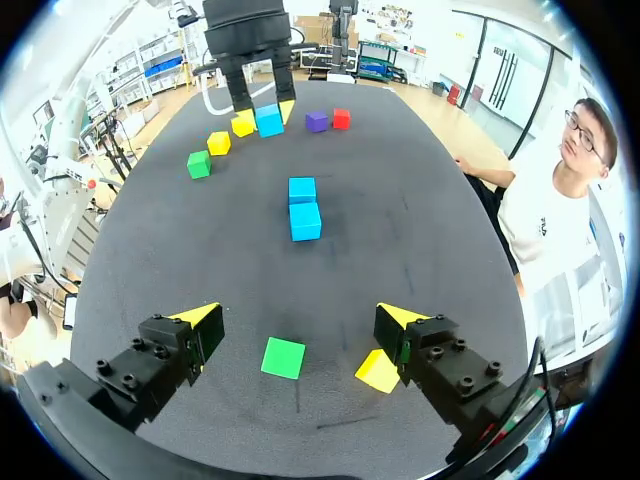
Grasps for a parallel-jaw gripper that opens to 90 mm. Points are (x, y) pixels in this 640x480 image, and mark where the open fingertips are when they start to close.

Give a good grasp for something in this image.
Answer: [[281, 228], [327, 224]]

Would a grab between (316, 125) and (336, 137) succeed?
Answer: No

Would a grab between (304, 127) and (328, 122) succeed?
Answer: Yes

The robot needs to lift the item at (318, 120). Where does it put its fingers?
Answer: [[299, 120], [331, 132]]

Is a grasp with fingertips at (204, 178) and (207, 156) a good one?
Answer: Yes

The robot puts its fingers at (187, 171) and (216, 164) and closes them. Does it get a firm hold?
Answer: Yes

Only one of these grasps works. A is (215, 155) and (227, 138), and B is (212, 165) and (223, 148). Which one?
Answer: A

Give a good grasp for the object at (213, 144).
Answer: [[207, 148], [234, 145]]

